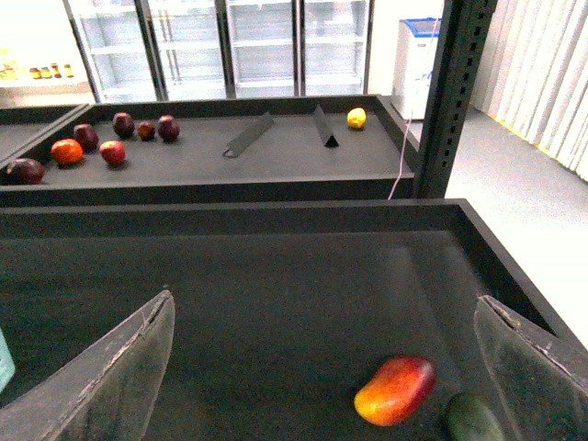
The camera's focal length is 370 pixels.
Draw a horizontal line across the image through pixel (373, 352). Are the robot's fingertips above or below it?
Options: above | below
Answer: above
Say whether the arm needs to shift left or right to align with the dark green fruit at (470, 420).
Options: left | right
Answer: right
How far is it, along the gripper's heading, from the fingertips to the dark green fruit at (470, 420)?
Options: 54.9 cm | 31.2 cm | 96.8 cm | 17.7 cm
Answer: 17.7 cm
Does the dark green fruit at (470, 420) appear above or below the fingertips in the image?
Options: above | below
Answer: below
